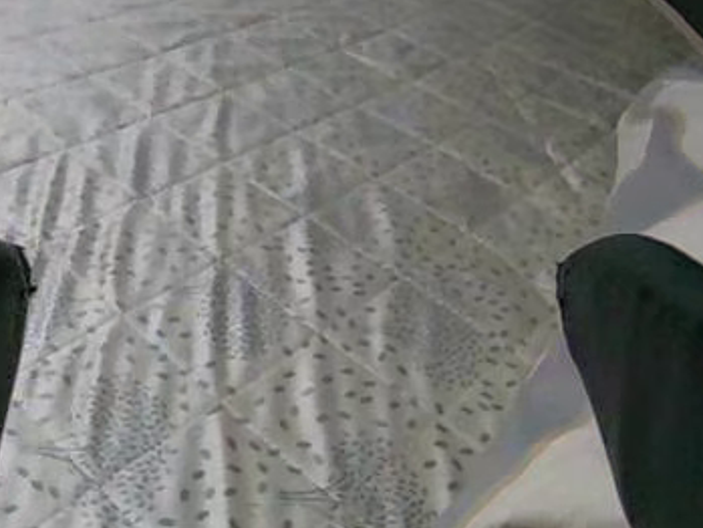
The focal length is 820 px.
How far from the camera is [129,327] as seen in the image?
552 mm

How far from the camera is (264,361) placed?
0.558m

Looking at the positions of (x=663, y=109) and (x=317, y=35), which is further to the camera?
(x=317, y=35)

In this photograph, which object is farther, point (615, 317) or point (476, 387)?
point (476, 387)

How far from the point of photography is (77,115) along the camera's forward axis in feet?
2.386

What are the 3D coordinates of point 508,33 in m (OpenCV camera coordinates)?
(0.192, -0.286, 1.033)

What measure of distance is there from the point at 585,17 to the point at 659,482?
111.6 cm

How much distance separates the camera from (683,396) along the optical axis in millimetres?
85

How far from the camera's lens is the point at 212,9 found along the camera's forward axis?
93.9 centimetres

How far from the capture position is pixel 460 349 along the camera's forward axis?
23.98 inches

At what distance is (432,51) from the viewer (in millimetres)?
960

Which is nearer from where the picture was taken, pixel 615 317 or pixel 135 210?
pixel 615 317

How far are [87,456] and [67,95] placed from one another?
0.408 metres

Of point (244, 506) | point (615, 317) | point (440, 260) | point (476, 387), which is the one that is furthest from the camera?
point (440, 260)

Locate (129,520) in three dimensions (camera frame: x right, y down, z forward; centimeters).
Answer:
(-12.4, 14.3, 45.0)

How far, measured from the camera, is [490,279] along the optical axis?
67.6 cm

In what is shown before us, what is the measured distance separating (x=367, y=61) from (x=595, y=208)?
299 mm

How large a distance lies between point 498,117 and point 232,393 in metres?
0.474

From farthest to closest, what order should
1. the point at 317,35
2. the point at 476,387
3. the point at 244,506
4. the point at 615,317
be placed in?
the point at 317,35
the point at 476,387
the point at 244,506
the point at 615,317

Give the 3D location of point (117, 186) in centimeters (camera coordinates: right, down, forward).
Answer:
(-19.6, -6.4, 66.2)

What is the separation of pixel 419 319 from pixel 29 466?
297 millimetres

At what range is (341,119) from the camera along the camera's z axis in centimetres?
81.0

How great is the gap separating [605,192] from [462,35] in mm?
307
